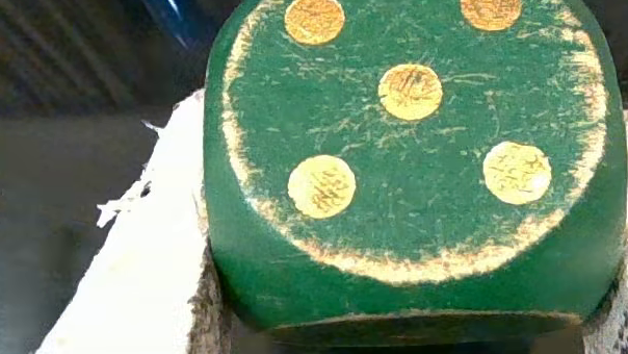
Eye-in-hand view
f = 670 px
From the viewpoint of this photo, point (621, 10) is 0.17 m away.
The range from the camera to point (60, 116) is 0.18 m.
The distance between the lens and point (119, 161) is 0.17 m.
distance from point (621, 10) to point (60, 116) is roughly 0.15 m
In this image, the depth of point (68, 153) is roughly 0.17 m.
